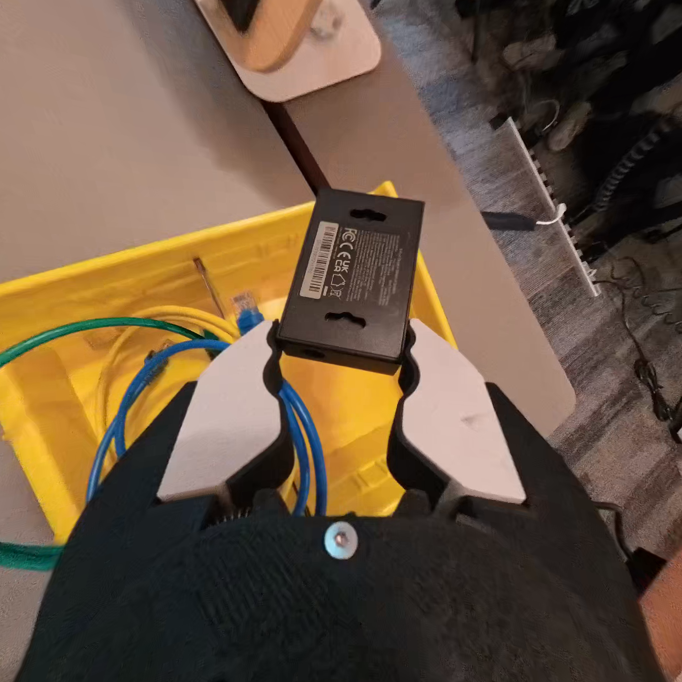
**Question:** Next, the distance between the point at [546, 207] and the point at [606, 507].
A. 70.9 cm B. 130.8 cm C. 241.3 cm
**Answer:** B

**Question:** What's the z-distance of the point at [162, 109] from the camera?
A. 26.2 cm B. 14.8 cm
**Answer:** A

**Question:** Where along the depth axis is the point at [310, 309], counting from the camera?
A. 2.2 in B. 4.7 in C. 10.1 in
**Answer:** B

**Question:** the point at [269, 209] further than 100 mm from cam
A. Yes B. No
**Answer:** A

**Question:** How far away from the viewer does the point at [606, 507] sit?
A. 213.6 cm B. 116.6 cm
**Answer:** B

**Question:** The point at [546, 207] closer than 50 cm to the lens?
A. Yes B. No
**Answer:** B

